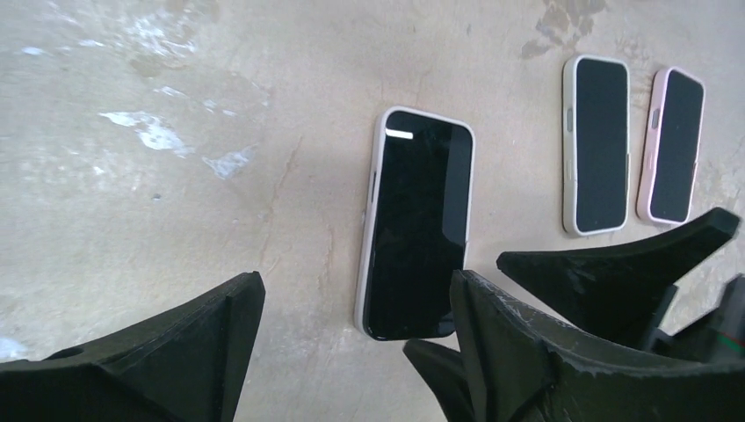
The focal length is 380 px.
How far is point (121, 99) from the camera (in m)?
0.18
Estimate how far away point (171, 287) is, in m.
0.20
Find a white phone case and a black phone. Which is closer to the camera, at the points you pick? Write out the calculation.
White phone case: pixel (379, 145), depth ≈ 23.5 cm
Black phone: pixel (596, 75), depth ≈ 31.4 cm
Depths: 23.5 < 31.4
Answer: white phone case
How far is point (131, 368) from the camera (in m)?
0.07
